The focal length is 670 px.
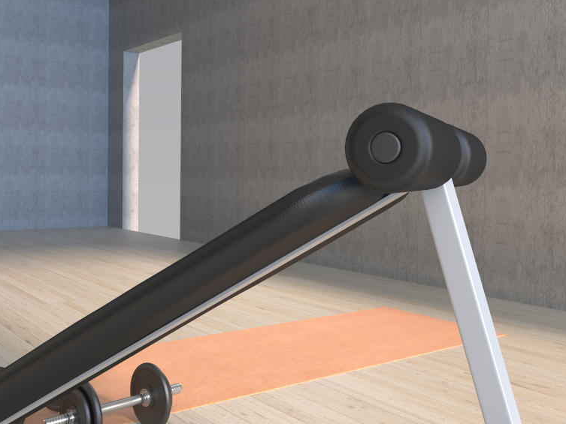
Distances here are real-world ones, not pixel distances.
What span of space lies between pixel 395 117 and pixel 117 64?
7.73m

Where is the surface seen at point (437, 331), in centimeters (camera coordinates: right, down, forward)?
(67, 52, 288)

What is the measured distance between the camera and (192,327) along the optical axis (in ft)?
9.66

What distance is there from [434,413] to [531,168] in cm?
193

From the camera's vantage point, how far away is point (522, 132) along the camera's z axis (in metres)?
3.47

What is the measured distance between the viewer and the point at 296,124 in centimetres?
508

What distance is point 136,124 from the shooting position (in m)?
7.85

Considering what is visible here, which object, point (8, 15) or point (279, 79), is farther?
point (8, 15)

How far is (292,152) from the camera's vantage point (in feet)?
16.8

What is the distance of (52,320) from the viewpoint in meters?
3.08

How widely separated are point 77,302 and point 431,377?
2002mm

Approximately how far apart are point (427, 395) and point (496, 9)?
7.81 feet

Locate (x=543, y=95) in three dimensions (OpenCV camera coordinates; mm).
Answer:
(1344, -600, 3364)

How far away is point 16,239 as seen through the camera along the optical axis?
257 inches

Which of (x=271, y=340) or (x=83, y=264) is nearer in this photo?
(x=271, y=340)

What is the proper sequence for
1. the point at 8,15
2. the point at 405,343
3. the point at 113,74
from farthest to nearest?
the point at 113,74, the point at 8,15, the point at 405,343

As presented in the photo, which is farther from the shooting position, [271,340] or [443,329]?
[443,329]

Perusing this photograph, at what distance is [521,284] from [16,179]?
19.4 ft

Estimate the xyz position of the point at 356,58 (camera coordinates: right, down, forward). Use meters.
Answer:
(0.50, -1.05, 4.50)

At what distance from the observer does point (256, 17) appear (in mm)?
5478

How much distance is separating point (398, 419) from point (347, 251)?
110 inches

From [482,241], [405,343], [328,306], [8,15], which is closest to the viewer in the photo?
[405,343]

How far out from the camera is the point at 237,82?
18.8 ft
